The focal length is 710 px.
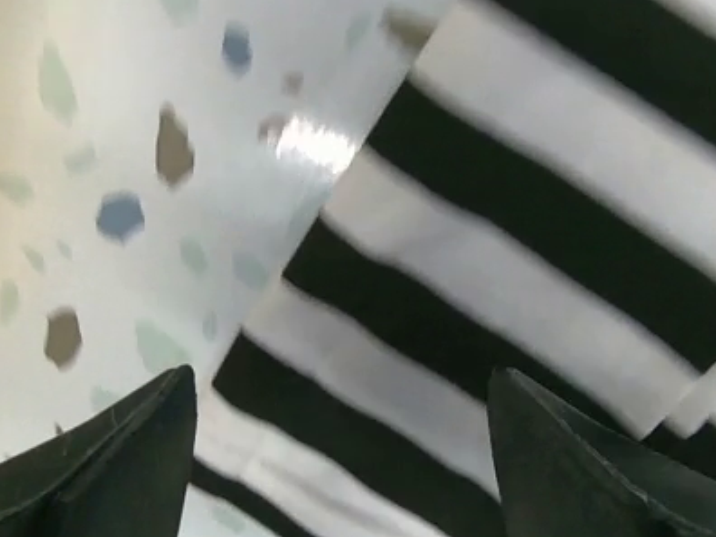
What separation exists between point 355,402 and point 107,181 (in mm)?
89

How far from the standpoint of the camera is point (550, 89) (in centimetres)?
15.5

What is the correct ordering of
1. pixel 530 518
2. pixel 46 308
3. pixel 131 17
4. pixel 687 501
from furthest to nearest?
1. pixel 46 308
2. pixel 131 17
3. pixel 530 518
4. pixel 687 501

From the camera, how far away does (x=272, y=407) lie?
197 millimetres

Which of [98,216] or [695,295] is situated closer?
[695,295]

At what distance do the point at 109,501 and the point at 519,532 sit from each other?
0.224 feet

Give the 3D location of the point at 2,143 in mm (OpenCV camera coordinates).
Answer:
(-99, -35, 197)

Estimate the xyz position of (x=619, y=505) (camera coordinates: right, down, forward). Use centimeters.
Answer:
(2.9, 2.6, 7.7)

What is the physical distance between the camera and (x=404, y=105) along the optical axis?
0.17 metres

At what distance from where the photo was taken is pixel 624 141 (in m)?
0.15

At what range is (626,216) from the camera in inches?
6.22

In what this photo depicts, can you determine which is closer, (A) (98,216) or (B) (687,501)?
(B) (687,501)

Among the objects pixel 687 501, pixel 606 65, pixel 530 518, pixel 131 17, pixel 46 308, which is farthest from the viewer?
pixel 46 308

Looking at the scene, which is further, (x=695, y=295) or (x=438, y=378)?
(x=438, y=378)

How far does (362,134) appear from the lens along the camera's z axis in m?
0.17

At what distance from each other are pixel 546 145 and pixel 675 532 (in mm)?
108

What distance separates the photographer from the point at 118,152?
18.8 cm

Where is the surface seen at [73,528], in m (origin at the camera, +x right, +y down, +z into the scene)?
(-0.033, 0.030, 0.080)

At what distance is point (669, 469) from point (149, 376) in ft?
0.51

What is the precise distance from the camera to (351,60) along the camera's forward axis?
0.540ft

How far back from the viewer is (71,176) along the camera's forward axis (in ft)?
0.64

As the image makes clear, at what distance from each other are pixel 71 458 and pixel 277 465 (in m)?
0.12
